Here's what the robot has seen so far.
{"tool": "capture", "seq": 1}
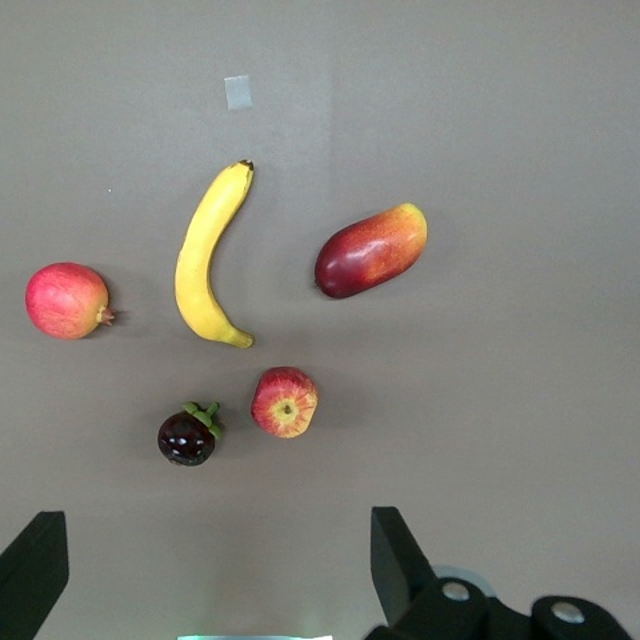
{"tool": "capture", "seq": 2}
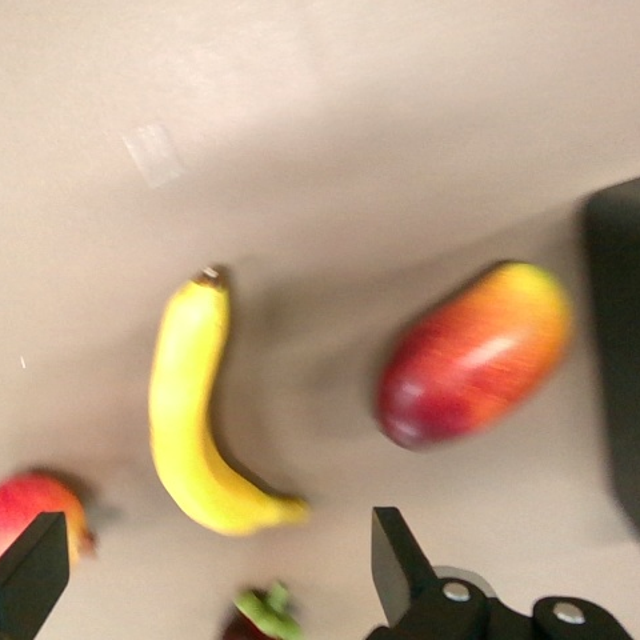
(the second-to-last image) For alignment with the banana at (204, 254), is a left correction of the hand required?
Yes.
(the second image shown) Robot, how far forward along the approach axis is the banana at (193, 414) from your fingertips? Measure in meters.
0.139
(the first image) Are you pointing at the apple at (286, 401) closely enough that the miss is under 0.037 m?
No.
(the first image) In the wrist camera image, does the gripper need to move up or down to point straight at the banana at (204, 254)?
up
